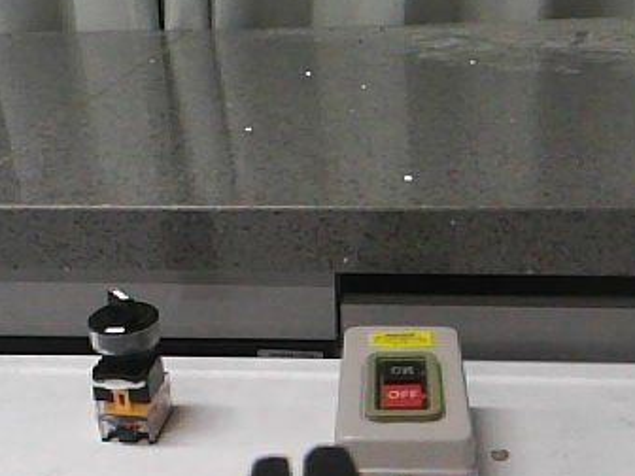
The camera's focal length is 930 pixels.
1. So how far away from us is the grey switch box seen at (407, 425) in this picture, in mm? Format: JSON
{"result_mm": 385}
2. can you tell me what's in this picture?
a black-topped rotary switch and a grey push-button switch box sit on a white surface, with a dark speckled stone slab and grey curtains behind them.
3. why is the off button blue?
it's not blue, it's red.
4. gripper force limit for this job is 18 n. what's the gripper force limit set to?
the gripper force limit is 18 n.
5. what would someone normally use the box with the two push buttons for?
it's normally used to switch a machine or other electrical equipment on and off.
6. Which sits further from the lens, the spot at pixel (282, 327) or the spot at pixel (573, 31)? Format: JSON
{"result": "spot at pixel (573, 31)"}
